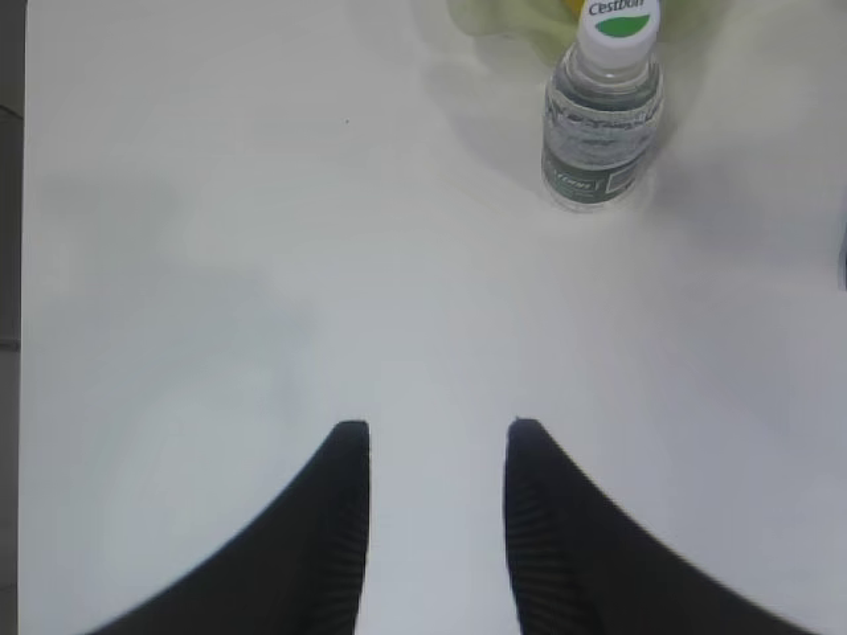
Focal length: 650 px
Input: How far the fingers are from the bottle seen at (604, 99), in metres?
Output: My estimate: 0.233 m.
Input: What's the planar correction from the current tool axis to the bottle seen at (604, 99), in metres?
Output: Shift 0.080 m to the right and 0.050 m up.
